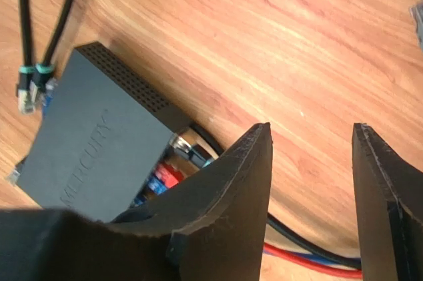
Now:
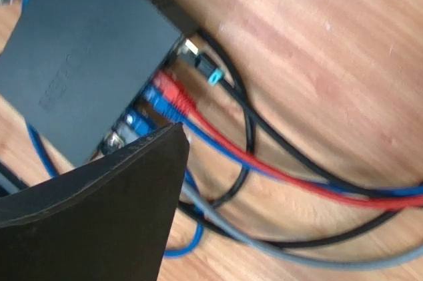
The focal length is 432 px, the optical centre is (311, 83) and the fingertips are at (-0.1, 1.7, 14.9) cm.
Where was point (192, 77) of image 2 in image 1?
[189, 167]
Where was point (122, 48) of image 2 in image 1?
[126, 147]
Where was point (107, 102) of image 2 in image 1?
[118, 195]
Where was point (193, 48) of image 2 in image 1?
[186, 143]
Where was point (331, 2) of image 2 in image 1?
[301, 93]
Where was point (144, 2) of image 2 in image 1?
[140, 107]
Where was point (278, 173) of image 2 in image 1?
[270, 247]
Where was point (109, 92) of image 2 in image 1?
[118, 186]
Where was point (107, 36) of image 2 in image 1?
[113, 137]
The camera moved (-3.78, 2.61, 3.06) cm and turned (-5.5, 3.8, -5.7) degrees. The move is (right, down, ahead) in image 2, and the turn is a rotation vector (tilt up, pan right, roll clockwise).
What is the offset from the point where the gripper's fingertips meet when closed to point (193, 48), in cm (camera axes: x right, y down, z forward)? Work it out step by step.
Same point in image 1: (186, 143)
Lens distortion: small
Corrected for the turn = (186, 143) rotated by (5.5, -3.8, 5.7) degrees = (152, 88)
Disparity in x = 152 - 193 = -41 px
Pixels from centre = 152 - 311 = -159 px
Depth = (focal length × move right - pixels from centre × move ahead) / disparity = (432 × (-3.78) - (-159) × 3.06) / (-41) = (-1632.96 - (-486.54)) / (-41) = -1146.42 / (-41) = 28.0 cm
Right of the camera = (x - centre x) × depth / focal length = (193 - 311) × 28.0 / 432 = -7.6 cm
Down from the camera = (y - centre y) × depth / focal length = (48 - 83) × 28.0 / 432 = -2.3 cm
Offset = (right, down, depth) - fingertips = (-7.6, -2.3, 28.0) - (-0.1, 1.7, 14.9) = (-7.5, -4.0, 13.1) cm
Would the fingertips close on that exact spot? no
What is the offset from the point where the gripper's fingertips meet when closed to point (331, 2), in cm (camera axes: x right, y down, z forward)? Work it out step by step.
Same point in image 1: (301, 93)
Lens distortion: small
Corrected for the turn = (301, 93) rotated by (5.5, -3.8, 5.7) degrees = (273, 49)
Disparity in x = 273 - 331 = -58 px
Pixels from centre = 273 - 311 = -38 px
Depth = (focal length × move right - pixels from centre × move ahead) / disparity = (432 × (-3.78) - (-38) × 3.06) / (-58) = (-1632.96 - (-116.28)) / (-58) = -1516.68 / (-58) = 26.1 cm
Right of the camera = (x - centre x) × depth / focal length = (331 - 311) × 26.1 / 432 = 1.2 cm
Down from the camera = (y - centre y) × depth / focal length = (2 - 83) × 26.1 / 432 = -4.9 cm
Offset = (right, down, depth) - fingertips = (1.2, -4.9, 26.1) - (-0.1, 1.7, 14.9) = (1.3, -6.6, 11.2) cm
Would the fingertips close on that exact spot? no
